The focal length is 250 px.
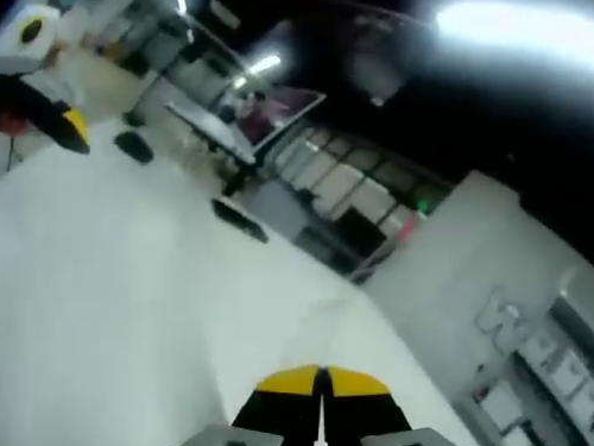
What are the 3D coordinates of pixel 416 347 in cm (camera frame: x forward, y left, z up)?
(213.0, -120.7, -125.0)

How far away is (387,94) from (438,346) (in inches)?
96.65

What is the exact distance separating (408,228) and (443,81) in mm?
1794

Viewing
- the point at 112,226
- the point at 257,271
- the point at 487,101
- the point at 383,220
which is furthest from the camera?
the point at 383,220

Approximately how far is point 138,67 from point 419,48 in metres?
3.95

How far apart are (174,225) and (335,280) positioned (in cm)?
70.3

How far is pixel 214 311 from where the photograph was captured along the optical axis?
0.916 feet

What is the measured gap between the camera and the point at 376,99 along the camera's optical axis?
510 mm

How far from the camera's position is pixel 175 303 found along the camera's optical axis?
9.35 inches

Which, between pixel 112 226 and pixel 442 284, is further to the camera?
pixel 442 284

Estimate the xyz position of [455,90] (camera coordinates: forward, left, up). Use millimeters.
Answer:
(2076, -1663, 1500)

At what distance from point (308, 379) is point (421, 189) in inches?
165.38

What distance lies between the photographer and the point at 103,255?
202 mm

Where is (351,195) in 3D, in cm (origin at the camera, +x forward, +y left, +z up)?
(444.8, -96.2, 49.9)

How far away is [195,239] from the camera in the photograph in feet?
1.25

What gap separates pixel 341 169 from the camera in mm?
4850

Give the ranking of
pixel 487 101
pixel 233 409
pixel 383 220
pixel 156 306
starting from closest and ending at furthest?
pixel 233 409 → pixel 156 306 → pixel 487 101 → pixel 383 220

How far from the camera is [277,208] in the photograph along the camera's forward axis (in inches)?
96.15

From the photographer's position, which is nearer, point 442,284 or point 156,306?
point 156,306

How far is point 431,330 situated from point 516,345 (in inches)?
39.20

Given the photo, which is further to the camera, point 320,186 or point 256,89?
point 320,186

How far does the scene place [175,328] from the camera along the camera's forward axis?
0.686ft

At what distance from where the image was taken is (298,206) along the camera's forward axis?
2.34 m
